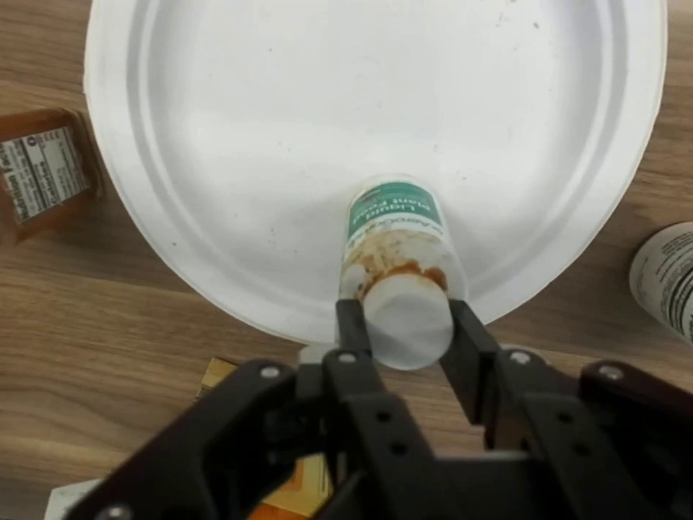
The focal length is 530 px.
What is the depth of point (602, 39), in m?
0.195
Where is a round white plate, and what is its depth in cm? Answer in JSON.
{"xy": [306, 93], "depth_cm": 22.4}
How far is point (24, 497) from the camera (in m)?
0.319
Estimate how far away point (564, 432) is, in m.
0.093
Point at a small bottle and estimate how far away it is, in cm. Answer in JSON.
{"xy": [398, 217], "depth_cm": 18.7}
